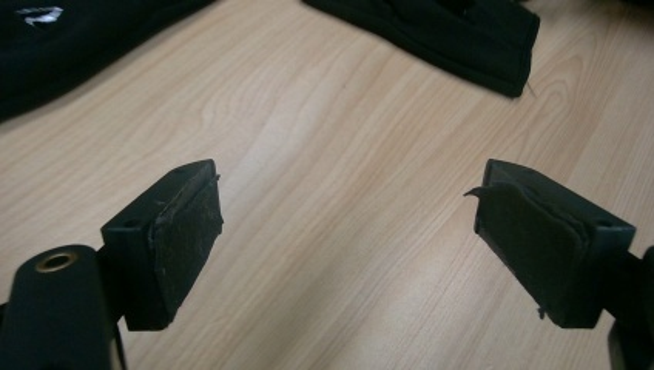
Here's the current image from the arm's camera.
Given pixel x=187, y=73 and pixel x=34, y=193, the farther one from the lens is pixel x=187, y=73.
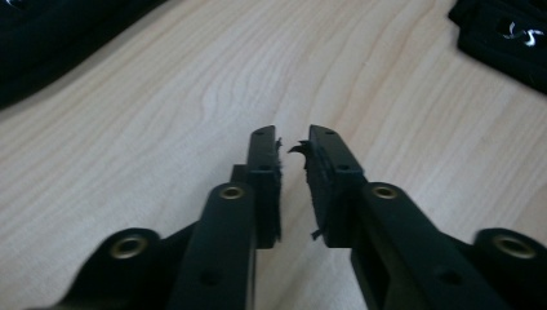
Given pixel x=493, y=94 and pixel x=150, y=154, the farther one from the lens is pixel x=493, y=94.
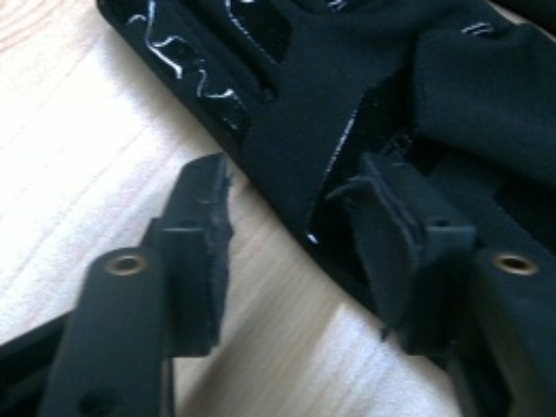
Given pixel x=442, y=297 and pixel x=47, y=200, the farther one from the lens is pixel x=47, y=200.
